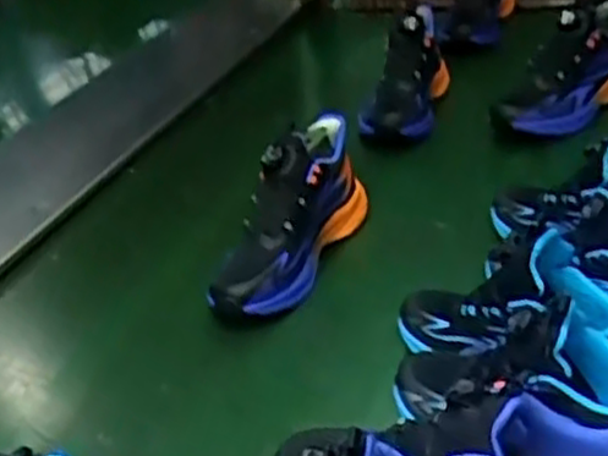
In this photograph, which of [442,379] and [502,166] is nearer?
[442,379]

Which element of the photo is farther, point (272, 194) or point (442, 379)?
point (272, 194)

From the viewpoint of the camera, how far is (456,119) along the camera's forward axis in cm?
131.8

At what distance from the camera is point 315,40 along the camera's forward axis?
81.80 inches

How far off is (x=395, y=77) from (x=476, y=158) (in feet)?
0.554

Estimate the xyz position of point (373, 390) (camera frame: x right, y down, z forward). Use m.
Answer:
(0.062, 0.146, 0.805)

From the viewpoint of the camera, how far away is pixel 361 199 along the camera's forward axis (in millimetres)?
1070

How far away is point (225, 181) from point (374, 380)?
0.583 metres

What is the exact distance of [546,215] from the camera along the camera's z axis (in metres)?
0.914

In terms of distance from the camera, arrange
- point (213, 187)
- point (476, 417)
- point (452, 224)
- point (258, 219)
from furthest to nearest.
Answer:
point (213, 187) → point (452, 224) → point (258, 219) → point (476, 417)

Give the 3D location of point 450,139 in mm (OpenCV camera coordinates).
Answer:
(208, -125, 1278)

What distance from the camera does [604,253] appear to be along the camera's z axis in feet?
2.452

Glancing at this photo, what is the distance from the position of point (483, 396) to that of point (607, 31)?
3.012ft

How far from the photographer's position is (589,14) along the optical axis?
127.8cm

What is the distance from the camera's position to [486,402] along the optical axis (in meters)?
0.575

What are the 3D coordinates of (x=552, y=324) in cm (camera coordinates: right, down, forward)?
(16.8, 6.5, 61.1)

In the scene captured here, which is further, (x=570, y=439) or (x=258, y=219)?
(x=258, y=219)

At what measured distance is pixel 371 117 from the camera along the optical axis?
1.281 meters

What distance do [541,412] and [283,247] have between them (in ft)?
1.283

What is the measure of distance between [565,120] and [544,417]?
2.192 feet

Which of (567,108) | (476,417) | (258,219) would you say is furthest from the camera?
(567,108)

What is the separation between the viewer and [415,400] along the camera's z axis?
711 mm

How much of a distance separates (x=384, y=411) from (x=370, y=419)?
0.071 ft
